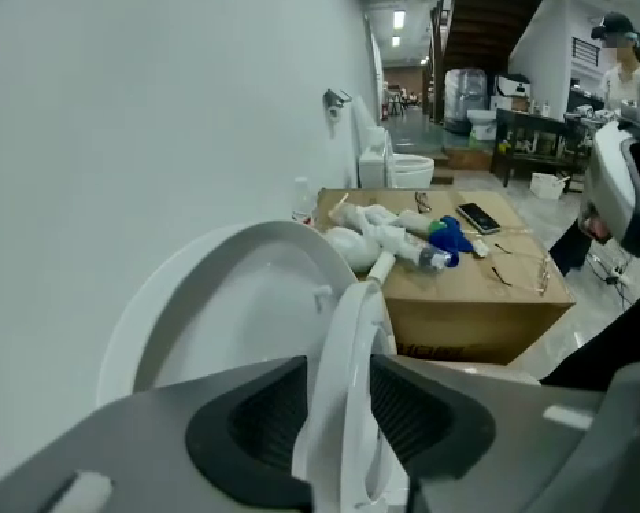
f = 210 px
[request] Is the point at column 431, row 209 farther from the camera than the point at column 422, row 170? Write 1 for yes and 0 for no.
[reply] 0
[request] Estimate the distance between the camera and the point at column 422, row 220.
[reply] about 564 mm
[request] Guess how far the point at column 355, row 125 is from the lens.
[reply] about 1514 mm
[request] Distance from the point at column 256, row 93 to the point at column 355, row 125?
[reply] about 1316 mm
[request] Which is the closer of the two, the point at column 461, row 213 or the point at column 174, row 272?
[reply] the point at column 174, row 272
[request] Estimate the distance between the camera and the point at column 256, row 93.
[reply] about 463 mm
